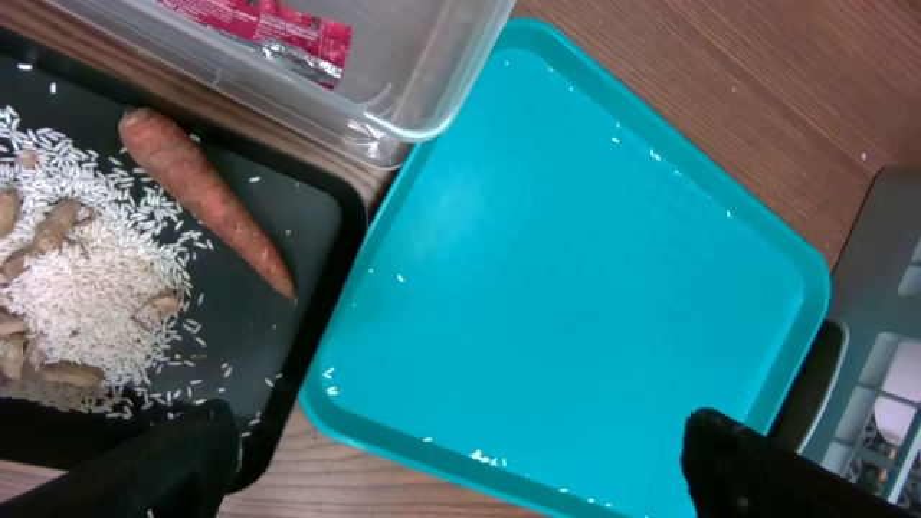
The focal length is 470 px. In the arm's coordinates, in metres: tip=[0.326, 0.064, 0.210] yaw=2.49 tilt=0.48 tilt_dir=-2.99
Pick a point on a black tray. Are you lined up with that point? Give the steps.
Black tray: pixel (264, 331)
Going straight down, the gripper lands at: (348, 277)
Offset right in the picture ≈ -0.049 m
Offset up in the picture ≈ -0.033 m
Picture right, in the arm's axes = (cos(yaw), sin(yaw)) = (cos(2.49), sin(2.49)) = (-0.795, 0.606)
Picture up, in the arm's axes = (-sin(yaw), cos(yaw)) = (-0.606, -0.795)
Move = offset right * picture right + offset up * picture up = -0.049 * (-0.795, 0.606) + (-0.033) * (-0.606, -0.795) = (0.059, -0.003) m
Target = tip + move = (0.326, 0.064) + (0.059, -0.003) = (0.385, 0.061) m
Distance to move = sqrt(0.059^2 + (-0.003)^2) = 0.059 m
Lined up (within 0.02 m)? 0.059 >= 0.02, so no
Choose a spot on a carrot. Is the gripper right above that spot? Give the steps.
Carrot: pixel (164, 151)
Going straight down, the gripper lands at: (348, 277)
Offset right in the picture ≈ -0.091 m
Offset up in the picture ≈ 0.070 m
Picture right, in the arm's axes = (cos(yaw), sin(yaw)) = (cos(2.49), sin(2.49)) = (-0.795, 0.606)
Picture up, in the arm's axes = (-sin(yaw), cos(yaw)) = (-0.606, -0.795)
Move = offset right * picture right + offset up * picture up = -0.091 * (-0.795, 0.606) + 0.070 * (-0.606, -0.795) = (0.030, -0.111) m
Target = tip + move = (0.326, 0.064) + (0.030, -0.111) = (0.356, -0.047) m
Distance to move = sqrt(0.030^2 + (-0.111)^2) = 0.115 m
Lined up (within 0.02 m)? 0.115 >= 0.02, so no
